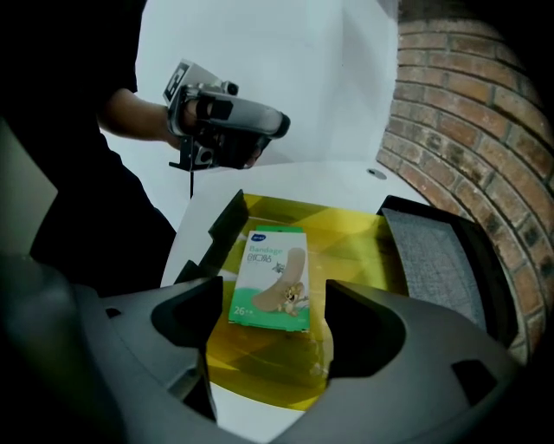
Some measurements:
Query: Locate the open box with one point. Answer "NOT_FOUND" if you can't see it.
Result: <363, 230>
